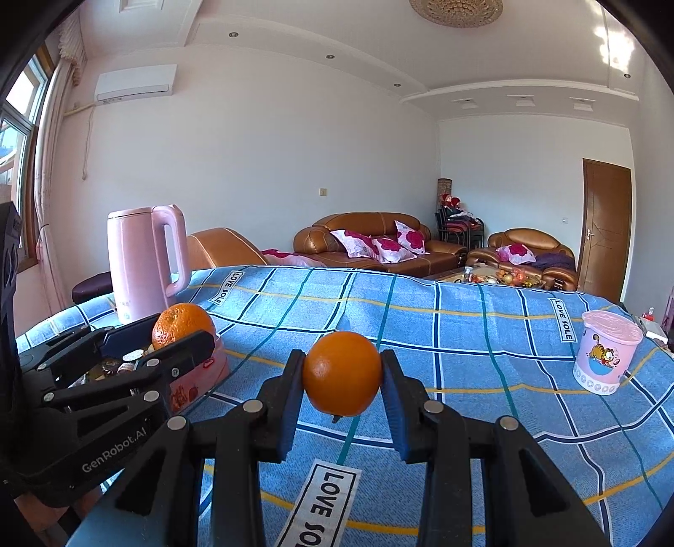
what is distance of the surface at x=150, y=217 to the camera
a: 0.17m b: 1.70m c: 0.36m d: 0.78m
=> c
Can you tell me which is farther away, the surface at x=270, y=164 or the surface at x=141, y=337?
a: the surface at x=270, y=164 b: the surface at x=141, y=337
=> a
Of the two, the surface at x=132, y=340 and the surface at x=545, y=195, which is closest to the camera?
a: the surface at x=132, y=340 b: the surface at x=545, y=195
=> a
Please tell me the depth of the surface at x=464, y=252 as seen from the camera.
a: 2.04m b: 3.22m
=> b
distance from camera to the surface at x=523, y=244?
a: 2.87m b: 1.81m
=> a
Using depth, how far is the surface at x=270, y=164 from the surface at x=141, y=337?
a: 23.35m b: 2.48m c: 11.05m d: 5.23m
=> b
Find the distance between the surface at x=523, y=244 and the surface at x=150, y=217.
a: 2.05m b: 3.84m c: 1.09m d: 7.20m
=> b
